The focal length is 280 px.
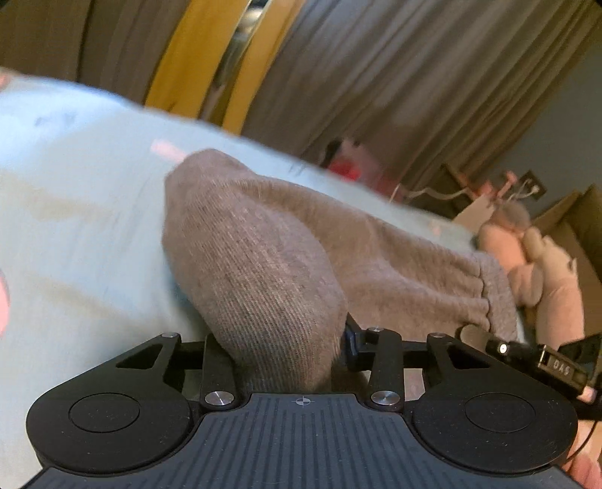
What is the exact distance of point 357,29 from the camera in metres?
0.785

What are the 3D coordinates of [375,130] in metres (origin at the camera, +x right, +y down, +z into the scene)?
(0.320, -0.539, 1.161)

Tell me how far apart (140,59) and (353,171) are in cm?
93.4

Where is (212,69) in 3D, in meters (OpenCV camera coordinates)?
(-0.318, -0.626, 0.789)

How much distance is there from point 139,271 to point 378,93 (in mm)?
1151

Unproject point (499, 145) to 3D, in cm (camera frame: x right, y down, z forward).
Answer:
(107.7, -58.3, 120.1)

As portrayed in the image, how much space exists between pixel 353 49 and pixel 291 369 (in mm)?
1113

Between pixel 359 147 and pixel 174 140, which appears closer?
pixel 174 140

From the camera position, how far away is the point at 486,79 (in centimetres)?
92.5

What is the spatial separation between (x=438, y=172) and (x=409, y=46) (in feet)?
2.241

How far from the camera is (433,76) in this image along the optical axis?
0.951 metres

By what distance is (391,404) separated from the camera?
0.192 feet

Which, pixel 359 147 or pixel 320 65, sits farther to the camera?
pixel 359 147

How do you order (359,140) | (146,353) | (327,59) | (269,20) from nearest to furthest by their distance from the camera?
(146,353) < (269,20) < (327,59) < (359,140)

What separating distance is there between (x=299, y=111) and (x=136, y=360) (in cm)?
111.5

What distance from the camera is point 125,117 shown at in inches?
11.82

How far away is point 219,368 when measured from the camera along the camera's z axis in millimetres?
75

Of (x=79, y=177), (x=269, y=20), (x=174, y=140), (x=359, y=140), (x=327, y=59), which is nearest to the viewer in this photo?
(x=79, y=177)

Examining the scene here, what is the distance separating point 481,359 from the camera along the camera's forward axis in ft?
0.239

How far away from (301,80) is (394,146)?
54.6cm

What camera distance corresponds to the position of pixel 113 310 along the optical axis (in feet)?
0.559

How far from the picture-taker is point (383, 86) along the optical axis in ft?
3.264

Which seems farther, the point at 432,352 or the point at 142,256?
the point at 142,256
